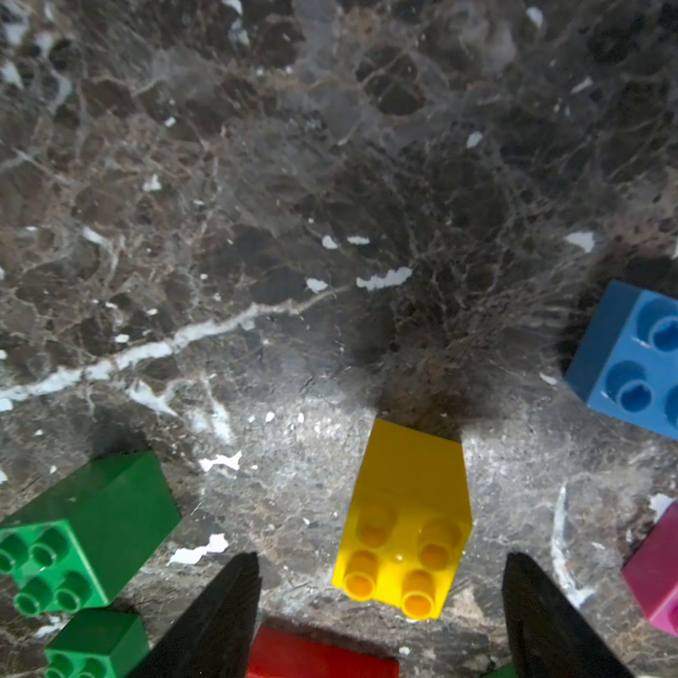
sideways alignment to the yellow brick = 6 millimeters to the right.
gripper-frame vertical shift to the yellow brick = 7 millimeters up.
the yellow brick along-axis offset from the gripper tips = 8 millimeters.
